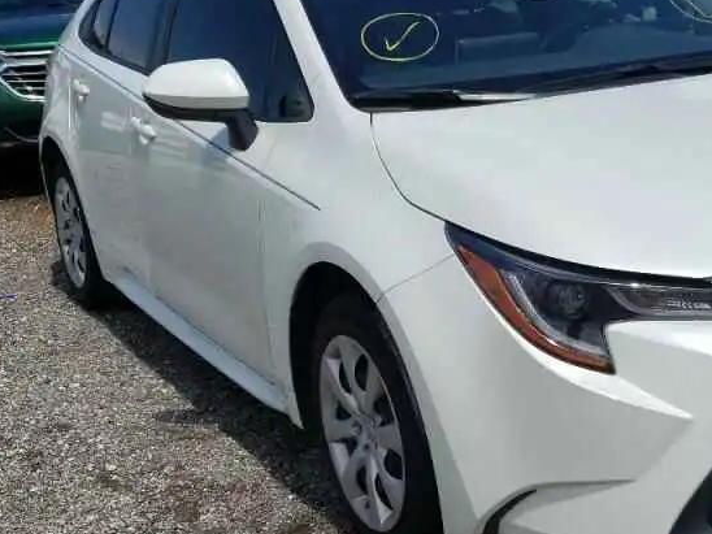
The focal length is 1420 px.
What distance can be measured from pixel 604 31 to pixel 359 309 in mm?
1248

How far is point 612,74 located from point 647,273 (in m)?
1.16

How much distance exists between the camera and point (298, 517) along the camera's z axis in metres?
4.04

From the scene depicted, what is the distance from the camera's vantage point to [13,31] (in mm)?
9582

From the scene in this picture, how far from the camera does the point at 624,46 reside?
13.2 ft

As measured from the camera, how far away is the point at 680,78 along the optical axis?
12.6 feet

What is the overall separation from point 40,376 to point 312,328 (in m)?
2.19

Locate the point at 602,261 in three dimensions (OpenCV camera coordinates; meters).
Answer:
(0.50, -0.01, 2.86)

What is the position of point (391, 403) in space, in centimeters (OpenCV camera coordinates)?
(9, 32, 335)

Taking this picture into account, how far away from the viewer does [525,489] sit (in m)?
3.01

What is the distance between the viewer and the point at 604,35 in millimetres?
4072

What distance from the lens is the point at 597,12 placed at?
418cm

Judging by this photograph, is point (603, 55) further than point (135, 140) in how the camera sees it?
No

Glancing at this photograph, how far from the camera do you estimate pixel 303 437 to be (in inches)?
182

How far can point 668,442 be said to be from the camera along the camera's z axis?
2784 millimetres

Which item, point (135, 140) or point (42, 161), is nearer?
point (135, 140)

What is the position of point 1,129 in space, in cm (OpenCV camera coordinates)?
(-226, -89, 947)

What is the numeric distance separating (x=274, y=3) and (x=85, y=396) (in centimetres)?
189

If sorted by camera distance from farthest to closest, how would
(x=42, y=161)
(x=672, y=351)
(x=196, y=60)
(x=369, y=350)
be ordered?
(x=42, y=161) → (x=196, y=60) → (x=369, y=350) → (x=672, y=351)

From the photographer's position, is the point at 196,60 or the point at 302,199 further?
the point at 196,60

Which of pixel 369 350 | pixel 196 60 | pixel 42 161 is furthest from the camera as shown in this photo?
pixel 42 161

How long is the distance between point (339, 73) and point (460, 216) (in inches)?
33.1

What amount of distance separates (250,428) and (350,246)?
5.02ft
